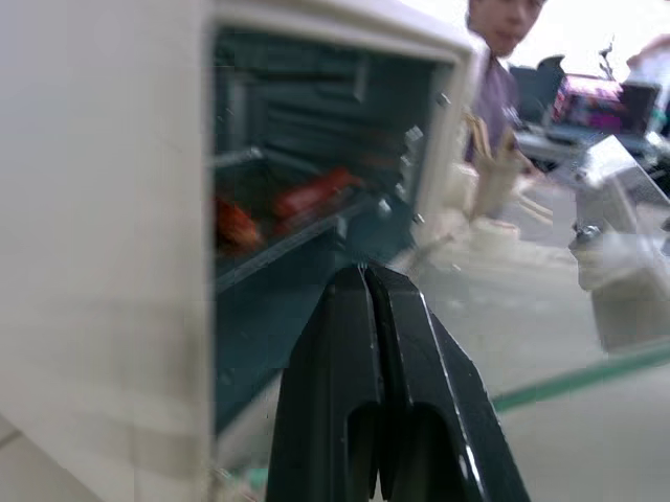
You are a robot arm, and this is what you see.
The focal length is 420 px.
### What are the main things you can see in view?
White oven, reddish food-like items, person, laptop, cup of sticks, black gripper

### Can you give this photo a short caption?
Gripper beside an open toaster oven

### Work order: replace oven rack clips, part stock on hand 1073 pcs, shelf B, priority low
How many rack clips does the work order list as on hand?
1073 pcs

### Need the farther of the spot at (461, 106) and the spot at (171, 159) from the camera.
The spot at (461, 106)

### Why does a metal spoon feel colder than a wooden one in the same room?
Metal conducts heat away from your hand faster than wood does.

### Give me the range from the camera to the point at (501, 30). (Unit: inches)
35.6 inches

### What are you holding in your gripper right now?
Nothing; the jaws are closed and empty

